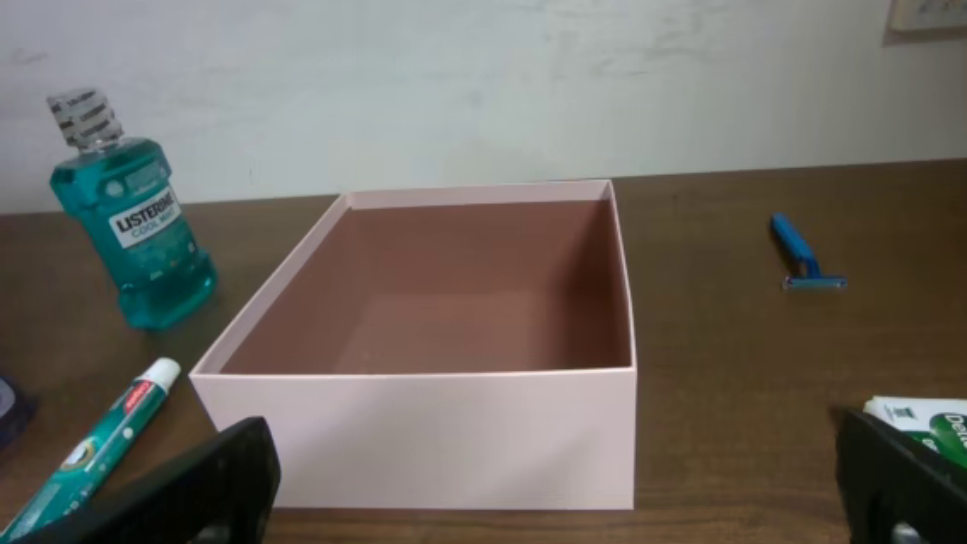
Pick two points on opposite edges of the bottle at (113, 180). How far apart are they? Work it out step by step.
Real size ≈ 17.7 cm
Edge pixels: (64, 92), (188, 313)
Apparent size = √((188 - 64)² + (313 - 92)²) = 253 px
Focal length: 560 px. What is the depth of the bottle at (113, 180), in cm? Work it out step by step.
Distance from the camera = focal length · real size / apparent size = 560 · 17.7 / 253 = 39.2 cm
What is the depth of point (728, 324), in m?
0.386
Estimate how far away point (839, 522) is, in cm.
25.5
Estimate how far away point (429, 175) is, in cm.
63.3
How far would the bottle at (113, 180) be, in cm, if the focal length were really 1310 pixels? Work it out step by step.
Distance from the camera = focal length · real size / apparent size = 1310 · 17.7 / 253 = 91.6 cm
